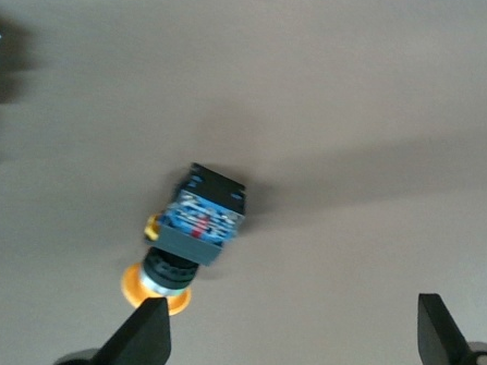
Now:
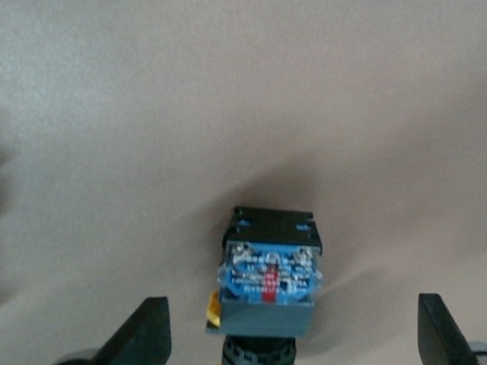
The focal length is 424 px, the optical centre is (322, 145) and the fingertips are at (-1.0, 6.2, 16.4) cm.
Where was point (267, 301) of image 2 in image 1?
[193, 236]
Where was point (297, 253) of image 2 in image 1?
[226, 213]
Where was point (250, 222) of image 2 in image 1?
[201, 179]
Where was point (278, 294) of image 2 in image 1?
[202, 234]
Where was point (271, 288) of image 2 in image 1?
[200, 229]
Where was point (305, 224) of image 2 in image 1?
[238, 195]
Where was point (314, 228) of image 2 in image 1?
[243, 199]
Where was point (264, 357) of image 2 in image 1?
[175, 270]
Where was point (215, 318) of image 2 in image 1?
[153, 234]
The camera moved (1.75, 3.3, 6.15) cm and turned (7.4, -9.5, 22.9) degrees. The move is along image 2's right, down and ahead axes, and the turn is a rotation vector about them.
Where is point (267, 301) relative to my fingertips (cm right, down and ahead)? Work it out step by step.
Match in image 1: (193, 236)
Lens distortion: small
With the camera's turn undone = (193, 236) rotated by (-7.4, 9.5, -22.9) degrees = (318, 321)
Parallax in x = 318 - 267 = 51 px
Pixels from centre = 318 - 322 = -4 px
Depth = (focal length * move right - pixels from centre * move ahead) / parallax = (424 * 1.75 - (-4) * 6.15) / 51 = (742 - (-24.6)) / 51 = 766.6 / 51 = 15.0 cm
Right of the camera = (x - centre x) * depth / focal length = (267 - 322) * 15.0 / 424 = -1.9 cm
Down from the camera = (y - centre y) * depth / focal length = (301 - 145) * 15.0 / 424 = 5.5 cm
Offset = (right, down, depth) - fingertips = (-1.9, 5.5, 15.0) - (-1.0, 6.2, 16.4) = (-0.9, -0.7, -1.4) cm
Is that point where the fingertips would close? yes
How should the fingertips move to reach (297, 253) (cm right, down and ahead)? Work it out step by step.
Match in image 1: (226, 213)
Lens distortion: small
With the camera's turn undone = (226, 213) rotated by (-7.4, 9.5, -22.9) degrees = (339, 287)
Parallax in x = 339 - 297 = 42 px
Pixels from centre = 339 - 322 = 17 px
Depth = (focal length * move right - pixels from centre * move ahead) / parallax = (424 * 1.75 - 17 * 6.15) / 42 = (742 - 104.55) / 42 = 637.45 / 42 = 15.2 cm
Right of the camera = (x - centre x) * depth / focal length = (297 - 322) * 15.2 / 424 = -0.9 cm
Down from the camera = (y - centre y) * depth / focal length = (253 - 145) * 15.2 / 424 = 3.9 cm
Offset = (right, down, depth) - fingertips = (-0.9, 3.9, 15.2) - (-1.0, 6.2, 16.4) = (0.1, -2.3, -1.2) cm
Is that point where the fingertips would close? no
